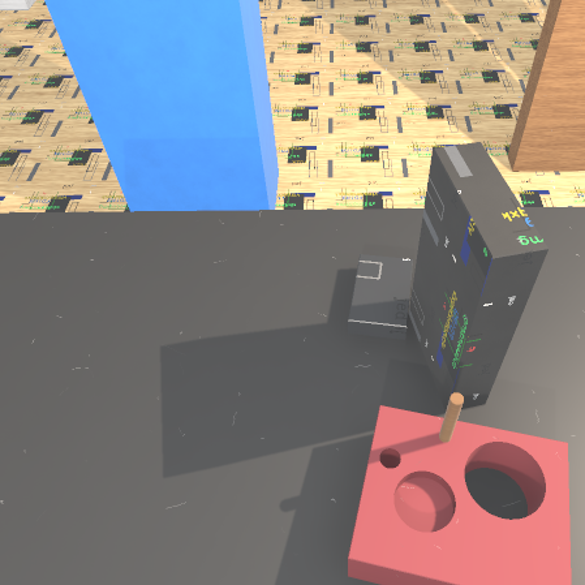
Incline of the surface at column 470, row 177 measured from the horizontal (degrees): 0 degrees
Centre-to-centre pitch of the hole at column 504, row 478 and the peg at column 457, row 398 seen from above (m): 0.05 m
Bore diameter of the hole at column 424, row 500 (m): 0.04 m
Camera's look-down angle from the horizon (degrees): 50 degrees
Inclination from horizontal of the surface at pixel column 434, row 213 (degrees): 90 degrees
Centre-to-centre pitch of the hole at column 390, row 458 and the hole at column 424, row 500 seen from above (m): 0.03 m
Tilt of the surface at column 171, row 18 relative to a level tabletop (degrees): 90 degrees
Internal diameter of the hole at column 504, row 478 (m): 0.05 m
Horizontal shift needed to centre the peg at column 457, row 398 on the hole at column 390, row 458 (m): 0.04 m
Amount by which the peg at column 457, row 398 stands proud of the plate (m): 0.05 m
